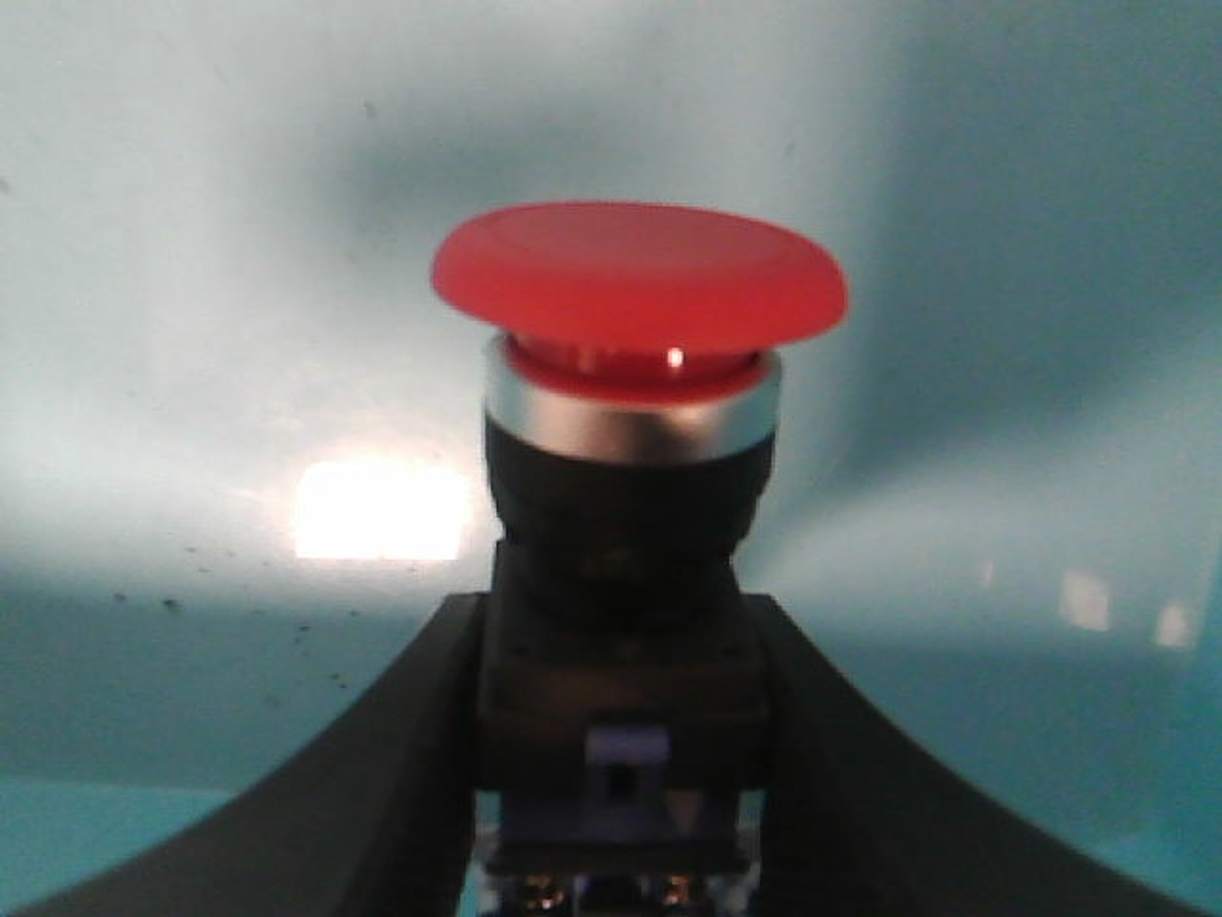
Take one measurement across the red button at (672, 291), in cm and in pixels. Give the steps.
Physical span ~ 4.6 cm
Opposite edges: (438, 291), (844, 291)
Span in pixels = 844 - 438 = 406 px
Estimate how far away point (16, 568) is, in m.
0.157
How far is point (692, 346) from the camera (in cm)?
8.4
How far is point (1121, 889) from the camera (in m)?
0.060
